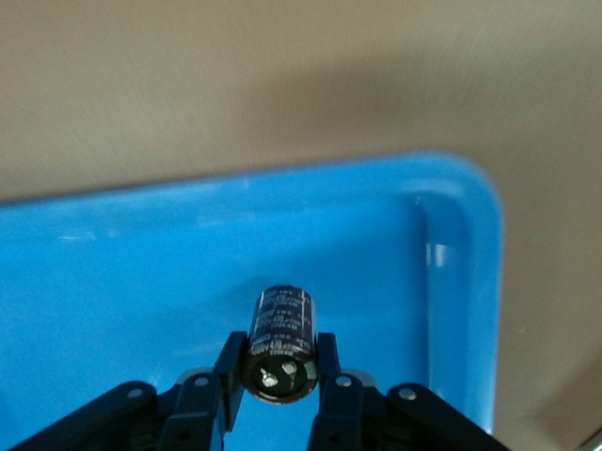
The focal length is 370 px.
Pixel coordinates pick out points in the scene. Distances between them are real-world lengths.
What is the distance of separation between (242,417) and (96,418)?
144mm

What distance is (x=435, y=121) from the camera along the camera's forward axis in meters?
0.18

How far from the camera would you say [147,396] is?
0.11 metres

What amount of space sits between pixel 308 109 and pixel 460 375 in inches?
6.27

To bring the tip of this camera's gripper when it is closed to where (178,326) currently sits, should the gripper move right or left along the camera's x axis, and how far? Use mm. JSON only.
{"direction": "left", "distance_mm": 60}

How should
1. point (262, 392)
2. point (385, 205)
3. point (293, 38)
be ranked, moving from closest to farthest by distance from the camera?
1. point (262, 392)
2. point (293, 38)
3. point (385, 205)

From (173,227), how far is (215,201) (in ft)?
0.13

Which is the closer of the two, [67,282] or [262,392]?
[262,392]

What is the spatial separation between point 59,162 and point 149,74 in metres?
0.06

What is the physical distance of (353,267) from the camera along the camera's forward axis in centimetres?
19.6

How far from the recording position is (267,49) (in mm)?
165

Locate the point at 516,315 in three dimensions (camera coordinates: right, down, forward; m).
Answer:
(0.124, 0.050, 0.211)

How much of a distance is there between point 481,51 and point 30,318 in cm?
27.0

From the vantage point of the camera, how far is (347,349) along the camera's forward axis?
21.1cm

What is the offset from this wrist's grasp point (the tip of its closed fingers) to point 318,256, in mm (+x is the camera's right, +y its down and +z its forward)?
(18, -48, 29)

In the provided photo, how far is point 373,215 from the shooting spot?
0.19m

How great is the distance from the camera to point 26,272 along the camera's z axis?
7.52 inches

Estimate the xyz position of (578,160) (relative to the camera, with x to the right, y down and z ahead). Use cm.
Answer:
(14.0, -3.5, 18.5)

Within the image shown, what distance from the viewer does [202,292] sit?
198 mm

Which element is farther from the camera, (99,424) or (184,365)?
(184,365)

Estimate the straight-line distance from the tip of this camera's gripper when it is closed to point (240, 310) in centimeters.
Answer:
4.8

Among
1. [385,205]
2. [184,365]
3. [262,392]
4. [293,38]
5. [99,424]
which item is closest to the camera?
[99,424]

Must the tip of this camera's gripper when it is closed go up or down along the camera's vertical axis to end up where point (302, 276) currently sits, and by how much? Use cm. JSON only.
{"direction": "up", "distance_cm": 3.7}

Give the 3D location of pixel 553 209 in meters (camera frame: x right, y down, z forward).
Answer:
(0.133, -0.011, 0.192)

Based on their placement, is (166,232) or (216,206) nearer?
(216,206)

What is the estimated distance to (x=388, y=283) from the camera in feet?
0.65

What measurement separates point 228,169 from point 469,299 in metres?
0.13
